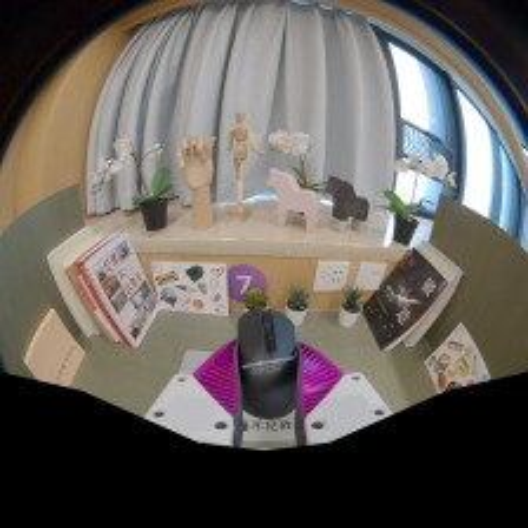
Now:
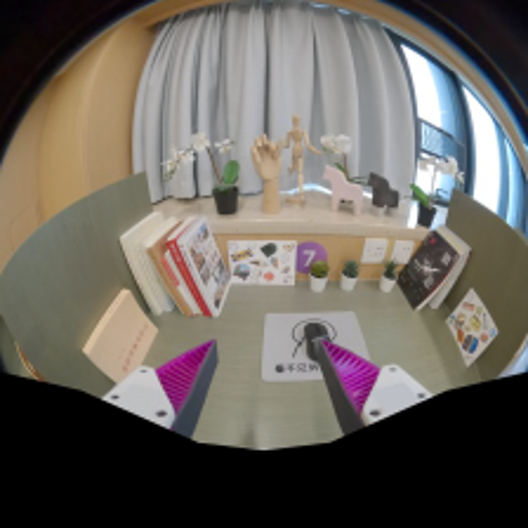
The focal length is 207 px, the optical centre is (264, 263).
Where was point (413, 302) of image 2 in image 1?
[382, 341]
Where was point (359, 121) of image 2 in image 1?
[327, 119]
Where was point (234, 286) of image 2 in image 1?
[162, 312]
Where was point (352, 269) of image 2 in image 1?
[298, 300]
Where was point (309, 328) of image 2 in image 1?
hidden
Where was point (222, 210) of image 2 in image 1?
[150, 226]
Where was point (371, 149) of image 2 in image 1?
[340, 152]
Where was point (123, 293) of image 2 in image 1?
[51, 313]
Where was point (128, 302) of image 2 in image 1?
[54, 323]
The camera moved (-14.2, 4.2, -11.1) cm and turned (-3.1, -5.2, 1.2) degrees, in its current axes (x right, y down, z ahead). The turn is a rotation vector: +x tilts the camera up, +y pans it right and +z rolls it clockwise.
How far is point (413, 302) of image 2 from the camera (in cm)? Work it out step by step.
Match in image 1: (382, 341)
Lens distortion: too large to triangulate
Estimated depth ≈ 53.5 cm
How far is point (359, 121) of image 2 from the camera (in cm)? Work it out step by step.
Match in image 1: (327, 119)
Lens distortion: too large to triangulate
Estimated depth ≈ 69.6 cm
